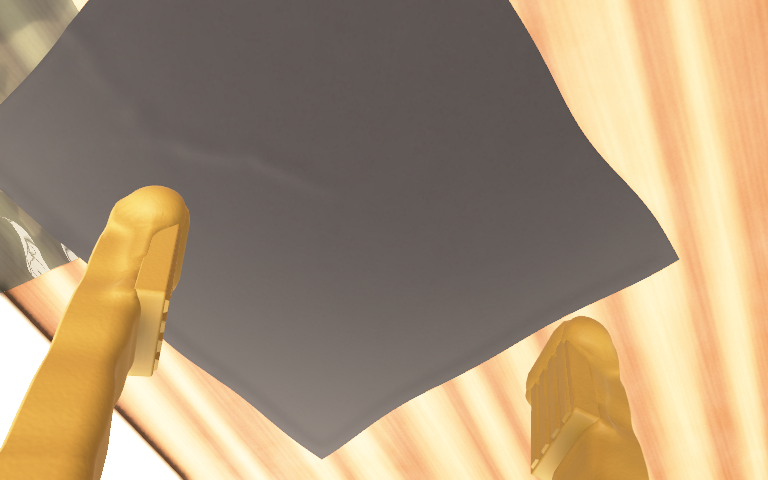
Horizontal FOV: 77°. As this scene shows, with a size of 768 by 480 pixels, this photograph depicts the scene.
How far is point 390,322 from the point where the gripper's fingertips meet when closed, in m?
0.269

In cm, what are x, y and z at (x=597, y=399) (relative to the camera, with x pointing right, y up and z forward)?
(4.8, -3.6, 10.8)

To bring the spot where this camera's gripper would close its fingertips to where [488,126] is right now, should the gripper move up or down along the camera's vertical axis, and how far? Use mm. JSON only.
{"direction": "up", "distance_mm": 93}

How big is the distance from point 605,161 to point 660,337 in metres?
0.168

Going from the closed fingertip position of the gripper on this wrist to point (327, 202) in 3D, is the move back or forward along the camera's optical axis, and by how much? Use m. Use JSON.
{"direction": "forward", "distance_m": 0.220}

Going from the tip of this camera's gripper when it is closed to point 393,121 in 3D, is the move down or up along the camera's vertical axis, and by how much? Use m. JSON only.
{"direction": "up", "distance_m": 0.096}

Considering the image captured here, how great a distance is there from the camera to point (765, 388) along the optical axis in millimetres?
425

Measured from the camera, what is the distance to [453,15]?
0.301 metres

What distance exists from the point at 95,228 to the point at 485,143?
294 millimetres

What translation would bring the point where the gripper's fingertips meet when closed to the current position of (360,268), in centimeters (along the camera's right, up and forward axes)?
(-1.5, -0.6, 24.3)

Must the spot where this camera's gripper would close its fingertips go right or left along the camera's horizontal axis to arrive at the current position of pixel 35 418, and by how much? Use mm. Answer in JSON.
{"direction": "left", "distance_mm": 42}

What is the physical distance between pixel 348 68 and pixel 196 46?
9.8 cm

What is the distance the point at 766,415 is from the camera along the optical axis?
0.438 m

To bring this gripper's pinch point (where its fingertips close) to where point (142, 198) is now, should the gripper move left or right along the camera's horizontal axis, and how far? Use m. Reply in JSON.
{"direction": "left", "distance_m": 0.052}

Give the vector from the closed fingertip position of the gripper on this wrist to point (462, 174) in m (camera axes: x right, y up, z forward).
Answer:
(0.059, 0.062, 0.210)

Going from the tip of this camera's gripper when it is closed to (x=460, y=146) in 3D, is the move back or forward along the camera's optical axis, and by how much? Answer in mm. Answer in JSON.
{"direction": "forward", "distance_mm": 201}

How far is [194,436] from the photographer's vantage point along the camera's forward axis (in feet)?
1.496

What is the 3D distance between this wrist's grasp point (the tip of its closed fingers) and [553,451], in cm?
5.8

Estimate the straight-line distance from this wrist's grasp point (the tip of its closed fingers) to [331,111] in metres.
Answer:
0.220

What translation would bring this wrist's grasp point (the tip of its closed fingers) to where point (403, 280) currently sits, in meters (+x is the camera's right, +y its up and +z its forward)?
(0.019, -0.016, 0.247)
